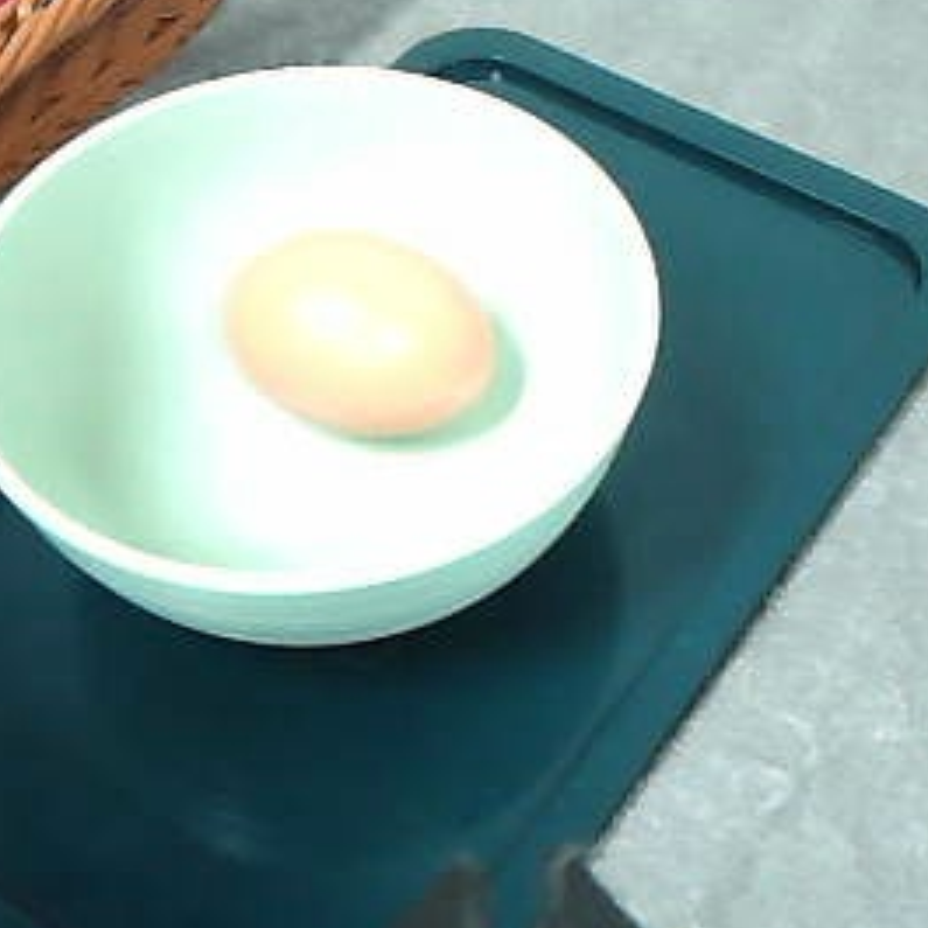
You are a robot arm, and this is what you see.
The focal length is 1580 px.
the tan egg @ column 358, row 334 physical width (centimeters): 4.4
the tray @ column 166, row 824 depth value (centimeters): 30.5
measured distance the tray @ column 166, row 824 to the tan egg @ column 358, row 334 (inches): 4.3
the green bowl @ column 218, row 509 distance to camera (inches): 13.3
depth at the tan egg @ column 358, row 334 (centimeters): 33.6
